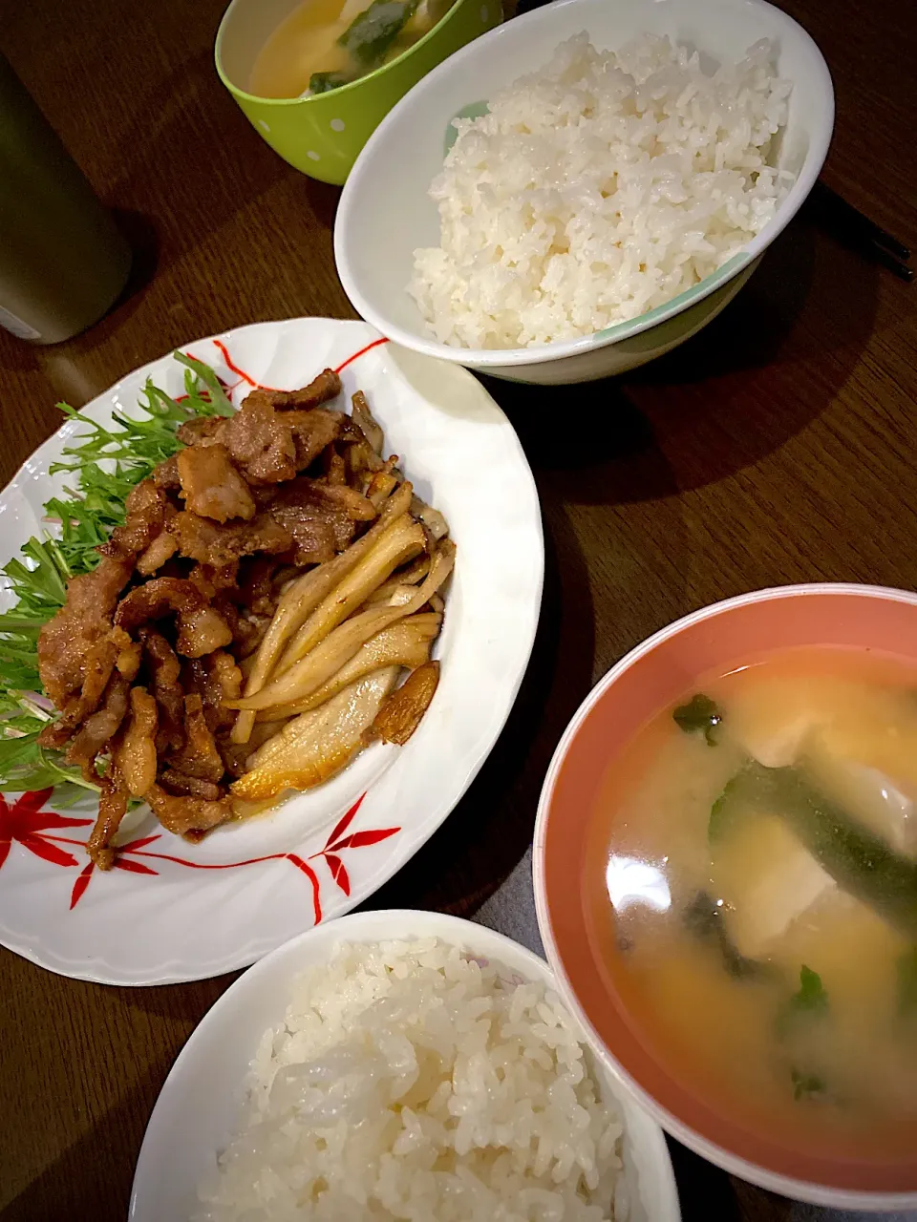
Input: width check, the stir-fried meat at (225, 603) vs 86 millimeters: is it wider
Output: Yes
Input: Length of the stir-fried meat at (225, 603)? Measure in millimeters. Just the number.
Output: 169
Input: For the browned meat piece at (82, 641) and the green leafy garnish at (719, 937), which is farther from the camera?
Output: browned meat piece
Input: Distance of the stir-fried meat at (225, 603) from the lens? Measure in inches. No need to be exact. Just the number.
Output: 15
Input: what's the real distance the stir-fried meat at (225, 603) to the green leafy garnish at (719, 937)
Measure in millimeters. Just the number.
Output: 190
